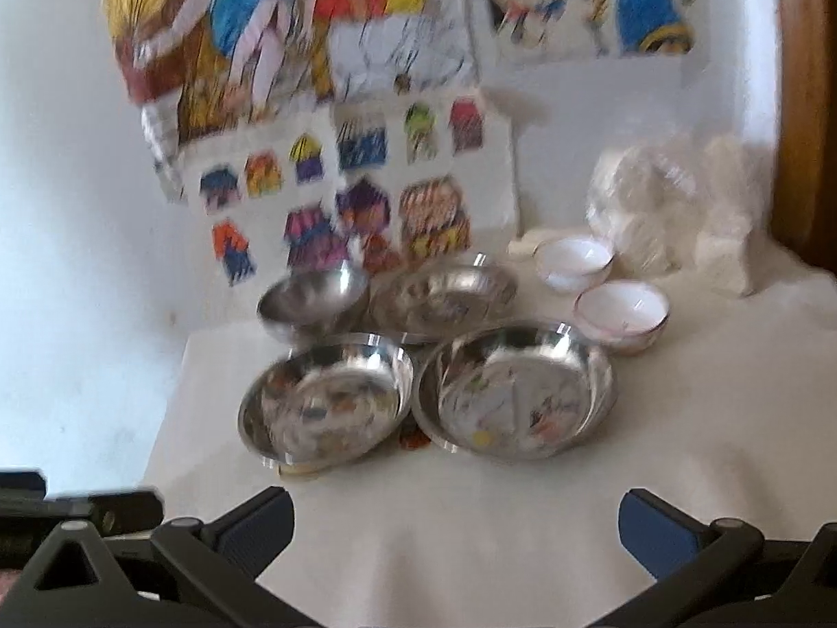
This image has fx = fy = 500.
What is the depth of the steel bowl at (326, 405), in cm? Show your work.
True size ≈ 16.5 cm
Opposite edges: (241, 436), (414, 372)
Apparent size = sqrt((414 - 241)^2 + (436 - 372)^2) = 184 px
Distance from the camera = focal length * true size / apparent size = 500 * 16.5 / 184 = 44.8 cm
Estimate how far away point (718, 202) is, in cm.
44.1
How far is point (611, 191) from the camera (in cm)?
49.1
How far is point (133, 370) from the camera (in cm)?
61.7
